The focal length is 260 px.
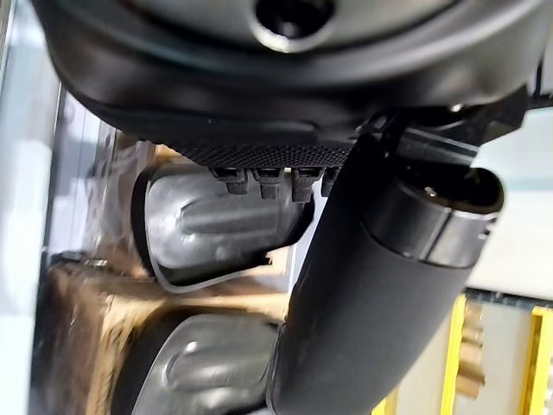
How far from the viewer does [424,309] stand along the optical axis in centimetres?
6.4

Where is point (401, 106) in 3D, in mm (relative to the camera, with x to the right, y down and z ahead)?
(21, -21, 49)

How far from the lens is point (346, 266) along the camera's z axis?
0.064 meters

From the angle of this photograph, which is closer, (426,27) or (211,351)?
(426,27)

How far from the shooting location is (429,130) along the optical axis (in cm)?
5.4

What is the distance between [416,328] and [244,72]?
0.069m

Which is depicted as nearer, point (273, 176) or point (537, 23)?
point (537, 23)

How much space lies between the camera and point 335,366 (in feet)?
0.246

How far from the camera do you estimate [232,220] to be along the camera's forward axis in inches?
13.90

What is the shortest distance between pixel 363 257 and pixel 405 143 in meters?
0.026

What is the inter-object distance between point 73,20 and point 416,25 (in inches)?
2.09

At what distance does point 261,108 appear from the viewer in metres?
0.051

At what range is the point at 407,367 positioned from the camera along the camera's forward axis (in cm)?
7.5

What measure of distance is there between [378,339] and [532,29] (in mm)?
67

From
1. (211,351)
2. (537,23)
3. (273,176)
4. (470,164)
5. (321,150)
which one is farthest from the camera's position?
(211,351)

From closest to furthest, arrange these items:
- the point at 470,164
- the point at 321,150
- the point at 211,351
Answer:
the point at 470,164 → the point at 321,150 → the point at 211,351

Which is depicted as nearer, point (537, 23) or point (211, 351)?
point (537, 23)

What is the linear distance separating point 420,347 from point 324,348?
26mm

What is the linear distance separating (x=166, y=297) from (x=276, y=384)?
0.245 meters

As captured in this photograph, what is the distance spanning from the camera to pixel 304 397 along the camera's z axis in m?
0.084

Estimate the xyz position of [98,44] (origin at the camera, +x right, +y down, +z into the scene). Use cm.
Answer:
(-3.2, -2.9, 4.4)

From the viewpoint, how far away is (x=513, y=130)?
5.4 cm

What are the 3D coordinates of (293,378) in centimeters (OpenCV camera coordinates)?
(0.1, 5.0, 8.4)
